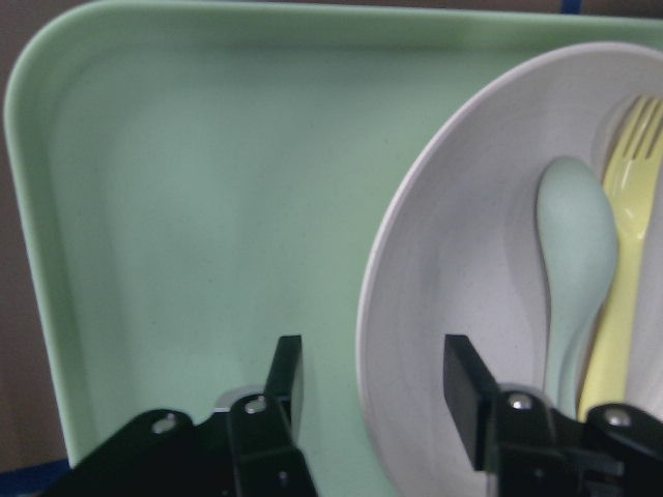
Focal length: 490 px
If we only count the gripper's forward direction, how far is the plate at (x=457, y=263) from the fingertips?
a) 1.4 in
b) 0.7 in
a) 1.4 in
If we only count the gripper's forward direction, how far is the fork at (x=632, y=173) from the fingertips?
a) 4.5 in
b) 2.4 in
b) 2.4 in
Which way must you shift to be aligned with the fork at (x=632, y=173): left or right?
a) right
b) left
a) right
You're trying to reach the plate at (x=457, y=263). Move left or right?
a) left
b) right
b) right
